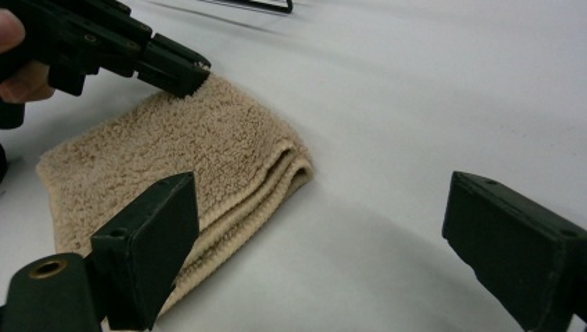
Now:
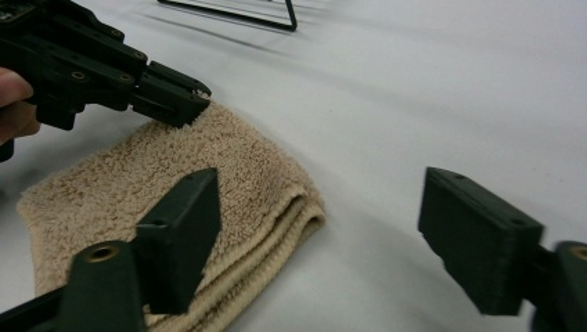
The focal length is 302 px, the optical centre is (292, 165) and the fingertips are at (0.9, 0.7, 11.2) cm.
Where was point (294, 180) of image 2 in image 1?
[284, 136]
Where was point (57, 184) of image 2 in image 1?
[71, 149]
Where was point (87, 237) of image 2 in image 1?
[99, 191]
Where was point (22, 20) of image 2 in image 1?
out of view
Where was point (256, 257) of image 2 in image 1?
[250, 205]
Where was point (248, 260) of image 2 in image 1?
[243, 207]
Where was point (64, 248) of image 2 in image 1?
[78, 201]
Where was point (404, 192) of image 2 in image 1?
[387, 150]
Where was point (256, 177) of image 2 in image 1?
[251, 137]
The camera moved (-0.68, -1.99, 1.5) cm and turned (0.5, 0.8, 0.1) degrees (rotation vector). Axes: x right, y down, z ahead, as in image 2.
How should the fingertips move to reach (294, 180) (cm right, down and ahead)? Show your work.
In image 1: (284, 136)
Lens distortion: small
Without the rotation = (284, 136) rotated by (-0.5, -0.8, -0.1) degrees = (280, 139)
Shift in y = 139 - 180 = -41 px
Pixels from centre = 139 - 165 = -26 px
Depth = (focal length × move down - pixels from centre × move ahead) / shift = (302 × (-1.99) - (-26) × 1.5) / (-41) = (-600.98 - (-39)) / (-41) = -561.98 / (-41) = 13.7 cm
Right of the camera = (x - centre x) × depth / focal length = (294 - 292) × 13.7 / 302 = 0.1 cm
Down from the camera = (y - centre y) × depth / focal length = (180 - 165) × 13.7 / 302 = 0.7 cm
From the fingertips = (right, down, depth) - fingertips = (0.1, 0.7, 13.7) - (0.9, 0.7, 11.2) = (-0.8, 0.0, 2.5) cm
Would the fingertips close on that exact spot? no
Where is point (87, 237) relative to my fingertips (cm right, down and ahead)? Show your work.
In image 1: (99, 191)
Lens distortion: small
Without the rotation = (99, 191) rotated by (-0.5, -0.8, -0.1) degrees = (93, 194)
Shift in y = 194 - 237 = -43 px
Pixels from centre = 194 - 165 = 29 px
Depth = (focal length × move down - pixels from centre × move ahead) / shift = (302 × (-1.99) - 29 × 1.5) / (-43) = (-600.98 - 43.5) / (-43) = -644.48 / (-43) = 15.0 cm
Right of the camera = (x - centre x) × depth / focal length = (87 - 292) × 15.0 / 302 = -10.2 cm
Down from the camera = (y - centre y) × depth / focal length = (237 - 165) × 15.0 / 302 = 3.6 cm
From the fingertips = (right, down, depth) - fingertips = (-10.2, 3.6, 15.0) - (0.9, 0.7, 11.2) = (-11.1, 2.9, 3.8) cm
Would the fingertips close on that exact spot? no
